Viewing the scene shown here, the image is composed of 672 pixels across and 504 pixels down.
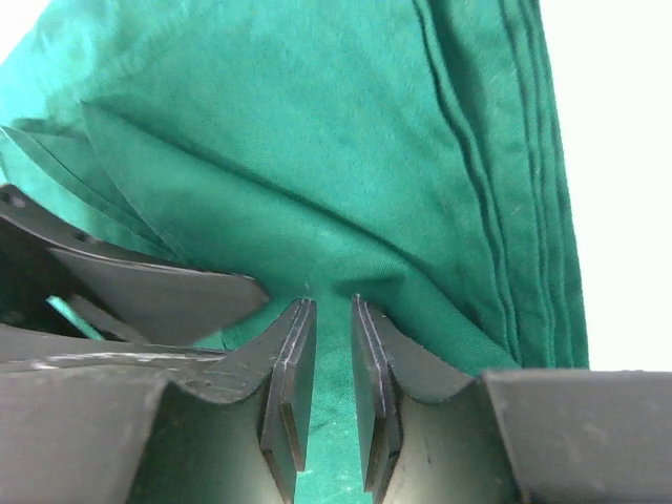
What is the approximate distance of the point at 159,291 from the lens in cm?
17.4

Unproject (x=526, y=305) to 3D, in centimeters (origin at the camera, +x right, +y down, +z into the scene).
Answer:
(5.6, 1.6, 11.9)

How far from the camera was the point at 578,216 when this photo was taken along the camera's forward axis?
0.107m

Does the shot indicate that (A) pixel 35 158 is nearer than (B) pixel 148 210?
No

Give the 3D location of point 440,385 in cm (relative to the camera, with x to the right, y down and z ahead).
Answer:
(1.8, 2.3, 7.0)

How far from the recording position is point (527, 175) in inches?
4.27

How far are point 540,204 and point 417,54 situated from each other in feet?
0.176

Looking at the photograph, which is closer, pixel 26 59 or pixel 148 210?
pixel 148 210

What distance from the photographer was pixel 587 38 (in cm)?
9.5

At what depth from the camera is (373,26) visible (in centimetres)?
12.1

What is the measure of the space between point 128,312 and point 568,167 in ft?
0.570

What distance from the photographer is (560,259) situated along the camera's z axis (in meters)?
0.111

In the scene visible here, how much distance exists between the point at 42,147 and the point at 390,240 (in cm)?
18.3

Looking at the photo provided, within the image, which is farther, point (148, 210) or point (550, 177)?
point (148, 210)

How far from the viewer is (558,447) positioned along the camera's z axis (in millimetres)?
29

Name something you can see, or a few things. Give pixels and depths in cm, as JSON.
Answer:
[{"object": "dark green cloth wrap", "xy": [315, 158], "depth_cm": 15.0}]

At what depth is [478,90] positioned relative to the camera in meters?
0.109

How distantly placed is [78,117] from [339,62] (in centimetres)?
17.2
